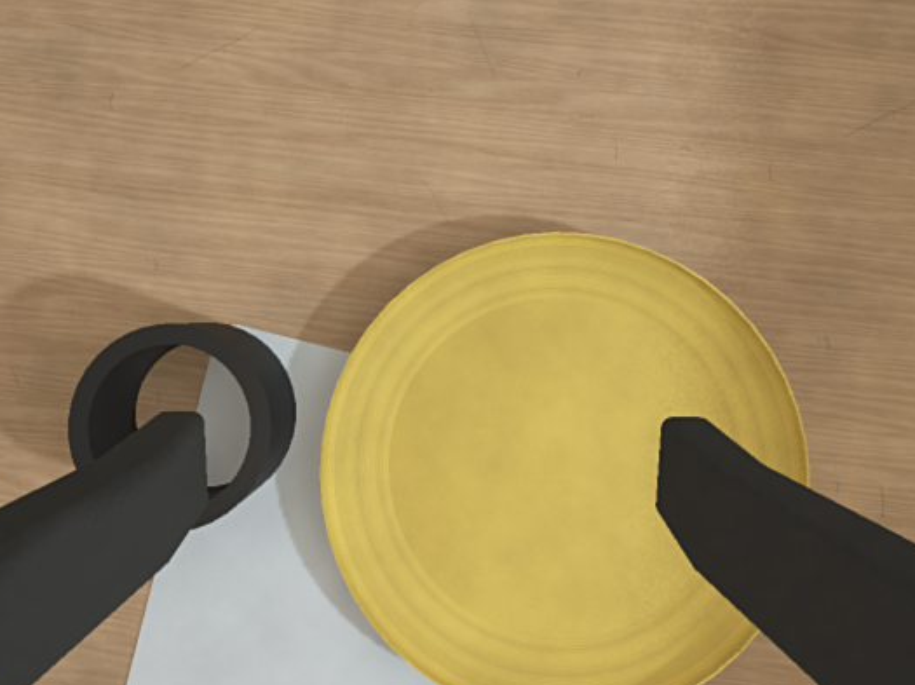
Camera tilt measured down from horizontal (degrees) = 87
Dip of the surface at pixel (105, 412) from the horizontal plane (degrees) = 90
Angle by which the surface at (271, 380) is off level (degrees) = 90
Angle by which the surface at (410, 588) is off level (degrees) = 17
